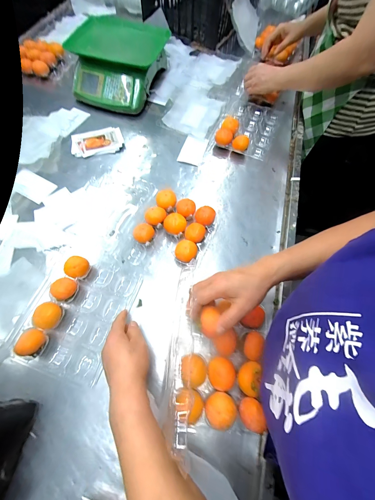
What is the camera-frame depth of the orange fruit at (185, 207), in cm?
54.7
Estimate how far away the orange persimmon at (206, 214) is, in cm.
53.2
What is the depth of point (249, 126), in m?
0.667
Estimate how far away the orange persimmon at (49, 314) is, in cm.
41.9
